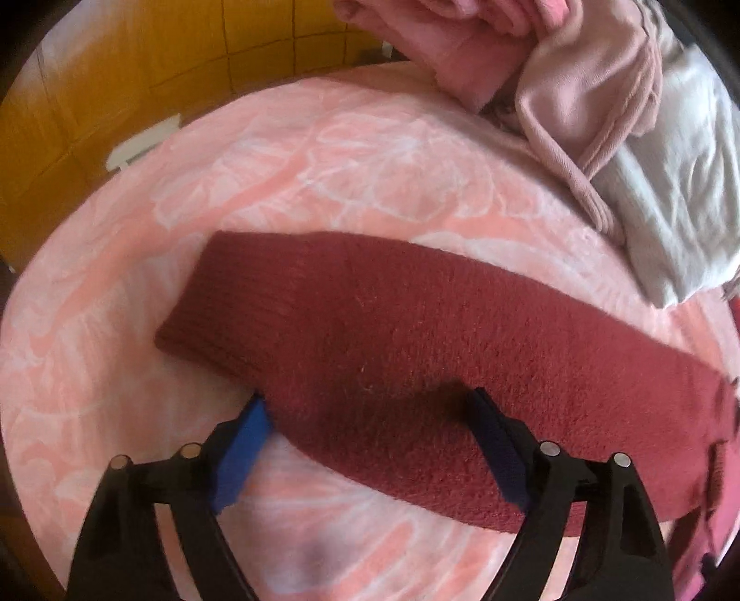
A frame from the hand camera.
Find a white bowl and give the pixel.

I can't tell, because I don't see any white bowl.

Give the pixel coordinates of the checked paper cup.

I can't find the checked paper cup in this picture.

